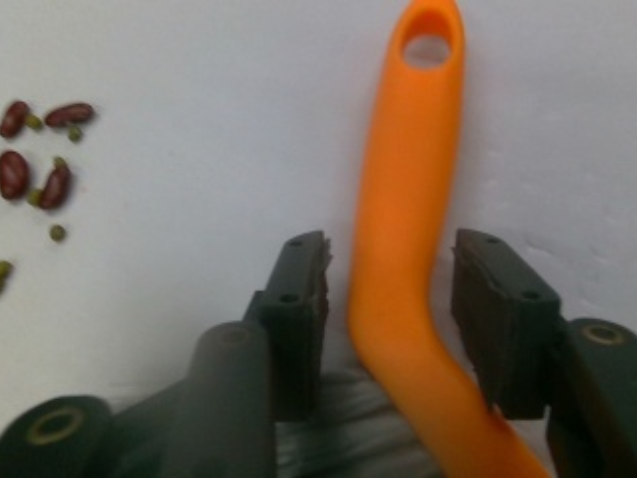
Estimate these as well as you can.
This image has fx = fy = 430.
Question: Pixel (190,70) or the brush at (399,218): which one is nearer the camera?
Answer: That would be the brush at (399,218).

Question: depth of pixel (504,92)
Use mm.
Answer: It's 130 millimetres away.

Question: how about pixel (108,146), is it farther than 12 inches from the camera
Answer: nope

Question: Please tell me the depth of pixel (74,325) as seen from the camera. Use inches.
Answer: Roughly 4.8 inches.

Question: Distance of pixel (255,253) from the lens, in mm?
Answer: About 122 millimetres from the camera.

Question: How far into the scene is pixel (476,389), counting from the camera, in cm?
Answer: About 8.0 centimetres from the camera.

